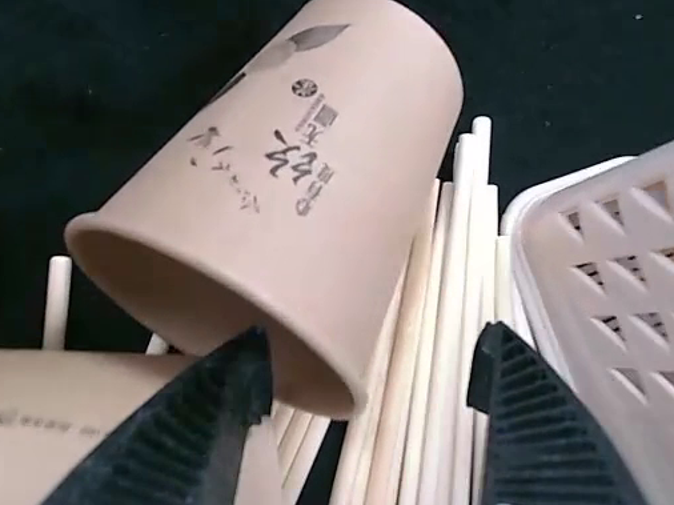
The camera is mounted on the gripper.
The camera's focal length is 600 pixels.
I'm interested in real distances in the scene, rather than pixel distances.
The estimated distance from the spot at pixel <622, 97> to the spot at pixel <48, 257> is 203 mm.
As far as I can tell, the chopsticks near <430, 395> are 190 mm from the camera.
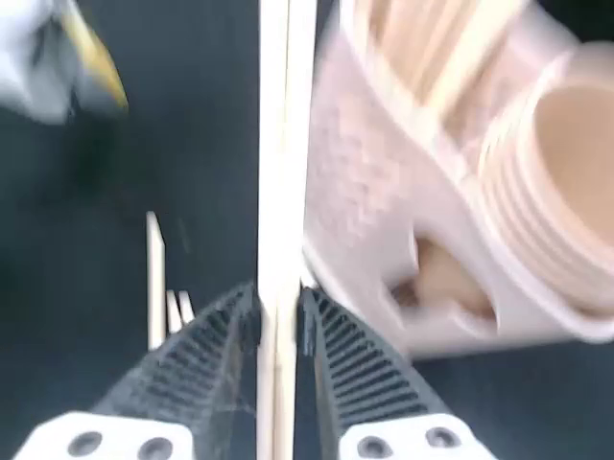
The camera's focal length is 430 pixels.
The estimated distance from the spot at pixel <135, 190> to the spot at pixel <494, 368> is 256 mm.
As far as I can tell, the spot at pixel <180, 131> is 280 mm from the camera.
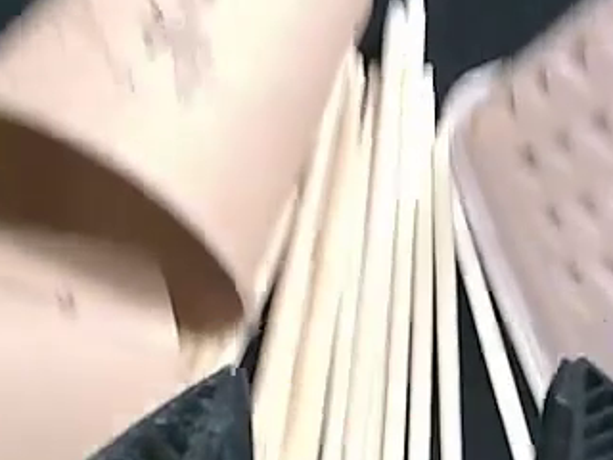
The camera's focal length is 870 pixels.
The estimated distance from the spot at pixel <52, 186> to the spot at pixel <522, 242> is 118 mm.
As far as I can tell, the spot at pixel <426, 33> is 260 mm from the camera.
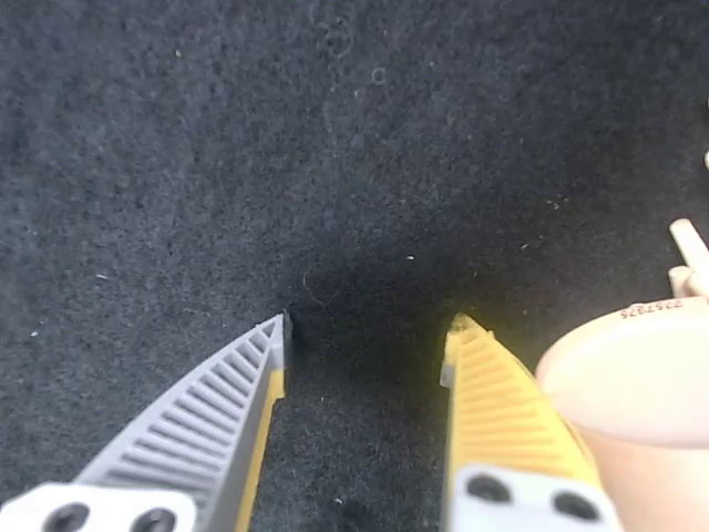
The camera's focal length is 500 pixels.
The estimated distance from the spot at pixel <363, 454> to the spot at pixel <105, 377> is 73 mm.
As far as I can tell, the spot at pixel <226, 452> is 82 mm from the camera.
